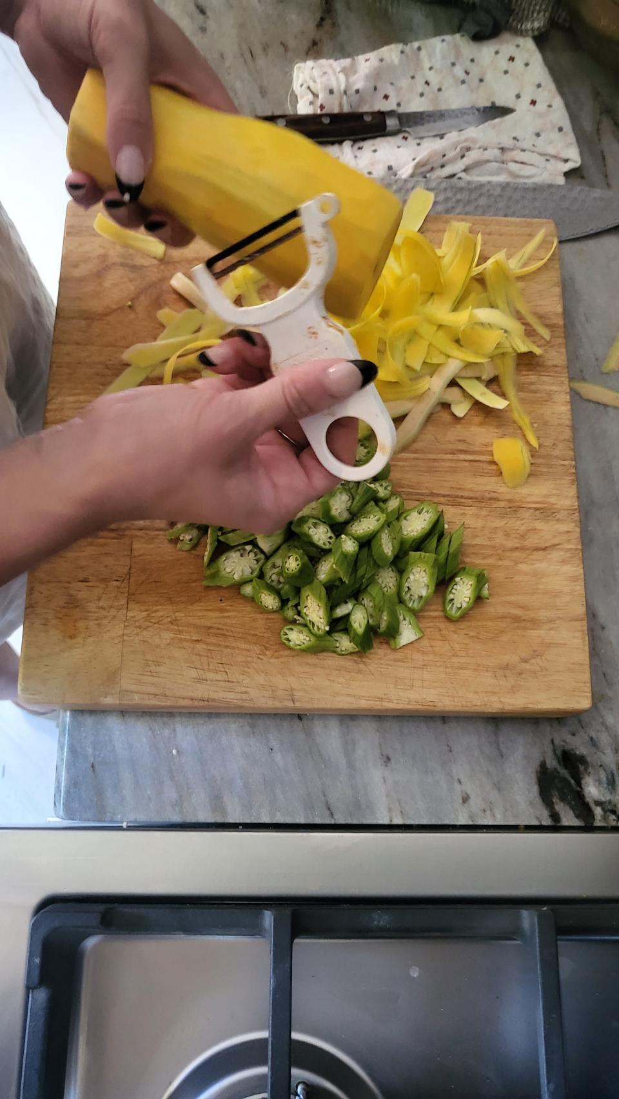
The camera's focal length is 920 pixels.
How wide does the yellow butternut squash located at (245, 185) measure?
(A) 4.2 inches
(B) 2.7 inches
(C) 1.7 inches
B
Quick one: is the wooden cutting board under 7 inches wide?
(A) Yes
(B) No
B
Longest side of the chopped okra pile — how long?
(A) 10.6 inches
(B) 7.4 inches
B
